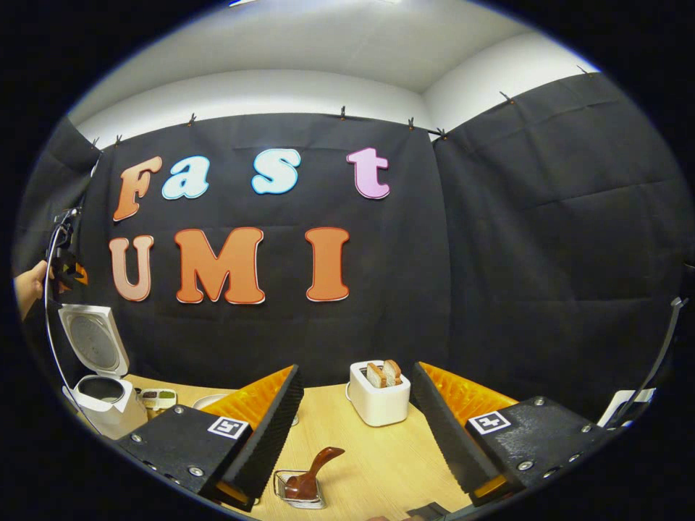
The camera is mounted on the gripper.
### depth from camera for the surface at (176, 147)
0.733 meters

### Which sits in front relative to the camera, the surface at (344, 378) or the surface at (541, 264)?
the surface at (541, 264)

### What depth does the camera see the surface at (369, 174) at?
0.947 meters

### what is distance of the surface at (309, 381) to the camera
0.821 meters

### Give me the direct distance from the surface at (369, 174) to the surface at (216, 380).
1.205 meters

